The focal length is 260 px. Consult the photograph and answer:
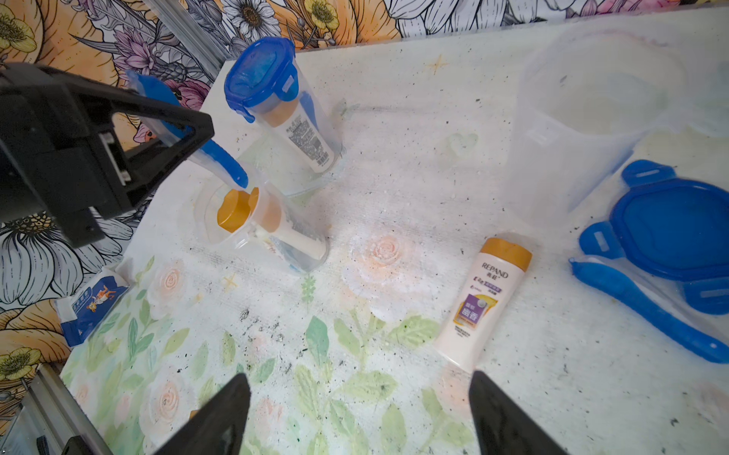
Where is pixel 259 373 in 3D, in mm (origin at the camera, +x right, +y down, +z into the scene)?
(-124, 160, 323)

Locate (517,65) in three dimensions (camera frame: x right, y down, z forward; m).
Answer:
(0.204, -0.204, 0.324)

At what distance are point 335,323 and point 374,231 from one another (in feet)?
0.379

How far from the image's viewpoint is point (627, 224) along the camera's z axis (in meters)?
0.227

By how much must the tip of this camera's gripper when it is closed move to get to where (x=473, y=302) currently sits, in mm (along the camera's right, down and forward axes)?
(106, 5, 140)

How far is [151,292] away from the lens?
44.8 cm

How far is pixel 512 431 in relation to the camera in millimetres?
68

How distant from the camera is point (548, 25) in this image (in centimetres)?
32.6

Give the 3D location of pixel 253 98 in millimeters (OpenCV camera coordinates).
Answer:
(-106, -132, 260)

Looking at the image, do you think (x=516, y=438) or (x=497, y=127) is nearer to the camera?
(x=516, y=438)

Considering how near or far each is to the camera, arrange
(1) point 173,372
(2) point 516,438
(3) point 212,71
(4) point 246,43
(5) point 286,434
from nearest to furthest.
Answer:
(2) point 516,438, (5) point 286,434, (1) point 173,372, (4) point 246,43, (3) point 212,71

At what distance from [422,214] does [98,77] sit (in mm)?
660

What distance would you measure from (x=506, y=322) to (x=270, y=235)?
241 mm

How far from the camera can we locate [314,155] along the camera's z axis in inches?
13.72

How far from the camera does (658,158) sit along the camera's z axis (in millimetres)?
240

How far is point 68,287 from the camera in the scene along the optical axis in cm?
51.4

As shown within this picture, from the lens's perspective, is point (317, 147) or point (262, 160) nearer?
point (317, 147)

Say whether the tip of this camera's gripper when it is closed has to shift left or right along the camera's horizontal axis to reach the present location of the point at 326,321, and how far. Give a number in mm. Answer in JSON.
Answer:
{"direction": "left", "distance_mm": 38}

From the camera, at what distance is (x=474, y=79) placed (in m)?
0.341

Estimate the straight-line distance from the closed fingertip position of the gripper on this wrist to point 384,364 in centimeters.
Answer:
19.4

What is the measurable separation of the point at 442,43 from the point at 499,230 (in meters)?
0.288

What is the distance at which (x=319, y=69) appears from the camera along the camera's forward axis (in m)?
0.470

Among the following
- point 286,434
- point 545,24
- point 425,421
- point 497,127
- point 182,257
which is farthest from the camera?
point 182,257

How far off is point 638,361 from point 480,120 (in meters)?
0.265

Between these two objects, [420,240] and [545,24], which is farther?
[545,24]

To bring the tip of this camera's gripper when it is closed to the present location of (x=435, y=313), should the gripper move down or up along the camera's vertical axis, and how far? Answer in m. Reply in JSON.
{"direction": "down", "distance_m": 0.024}

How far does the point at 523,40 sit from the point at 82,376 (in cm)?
84.9
